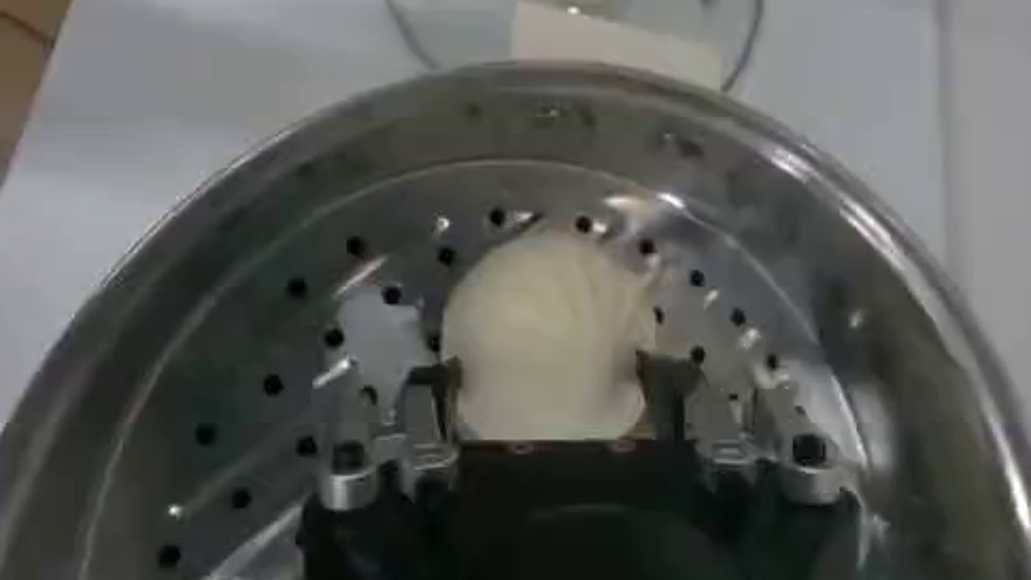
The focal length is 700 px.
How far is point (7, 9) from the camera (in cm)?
108.3
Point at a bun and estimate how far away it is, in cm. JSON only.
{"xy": [543, 336], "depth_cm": 20.2}
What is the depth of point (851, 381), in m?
0.255
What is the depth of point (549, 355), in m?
0.201
